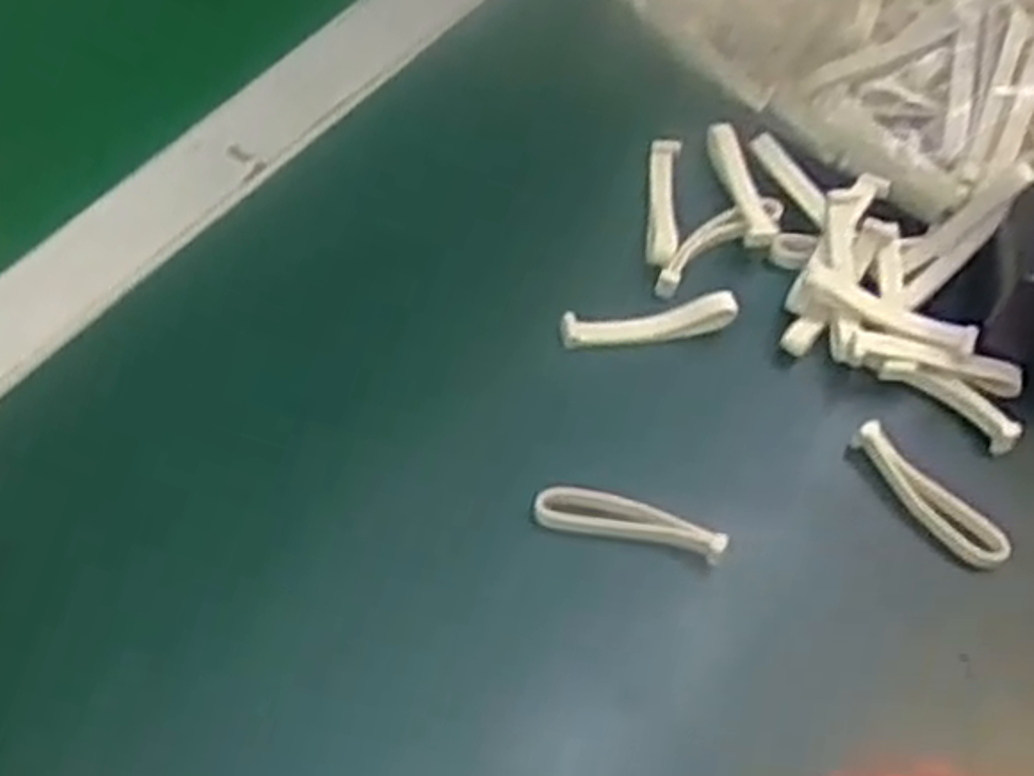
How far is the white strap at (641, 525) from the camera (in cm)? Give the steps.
Opposite edges: (532, 502), (728, 542)
Real span ≈ 6.8 cm
Span in the image = √((728 − 532)² + (542 − 502)²) = 200 px
Focal length ≈ 1230 px
Distance = focal length × real span ÷ span in the image = 1230 × 6.8 ÷ 200 = 41.8 cm
